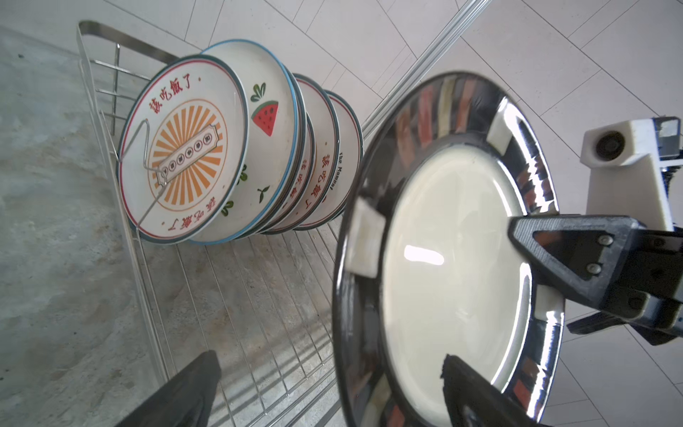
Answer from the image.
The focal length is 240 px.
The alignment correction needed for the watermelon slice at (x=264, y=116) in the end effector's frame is three inches left and three inches up.
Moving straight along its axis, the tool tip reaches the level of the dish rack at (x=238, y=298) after seven inches.
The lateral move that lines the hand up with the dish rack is four inches left.
